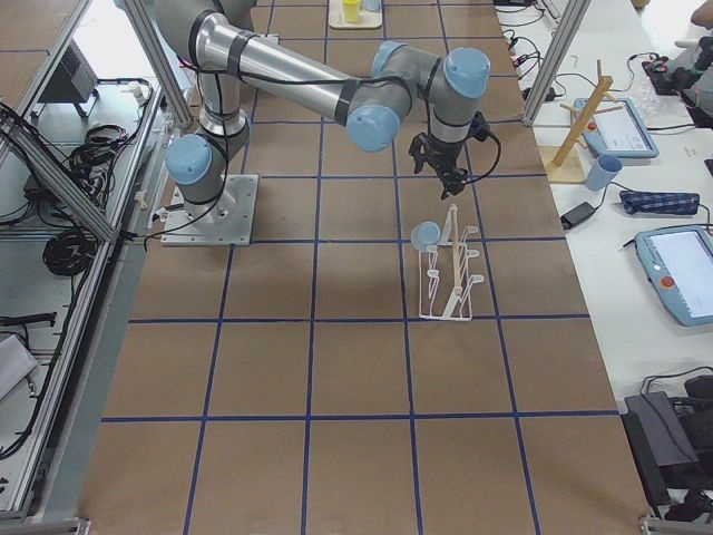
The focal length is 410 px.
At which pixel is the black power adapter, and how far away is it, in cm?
(586, 208), 130.4 cm
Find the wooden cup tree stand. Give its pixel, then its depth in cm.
(569, 164), 140.0 cm
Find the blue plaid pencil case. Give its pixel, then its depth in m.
(636, 203), 1.302 m
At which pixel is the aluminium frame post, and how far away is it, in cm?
(572, 21), 110.0 cm
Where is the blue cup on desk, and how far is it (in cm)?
(605, 167), 129.6 cm
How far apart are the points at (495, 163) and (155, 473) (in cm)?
125.0
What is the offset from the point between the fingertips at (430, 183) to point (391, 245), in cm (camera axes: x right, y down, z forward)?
-7.1, 13.6, 22.1
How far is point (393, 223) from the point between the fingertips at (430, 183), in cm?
27.3
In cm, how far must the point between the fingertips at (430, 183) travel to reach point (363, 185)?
36.6
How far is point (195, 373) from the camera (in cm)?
99.8
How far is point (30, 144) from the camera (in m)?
1.473
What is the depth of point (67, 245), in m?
1.946
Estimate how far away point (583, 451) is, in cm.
90.5
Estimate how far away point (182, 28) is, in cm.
66.5
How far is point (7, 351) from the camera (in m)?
1.638
